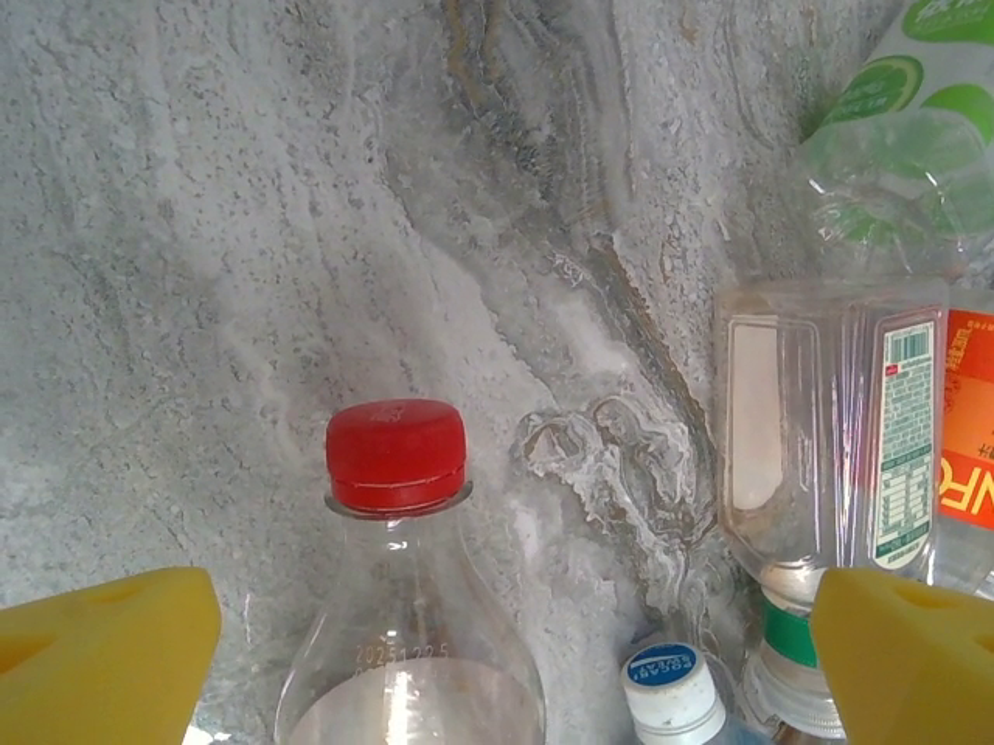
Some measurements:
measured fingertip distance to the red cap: 4 centimetres
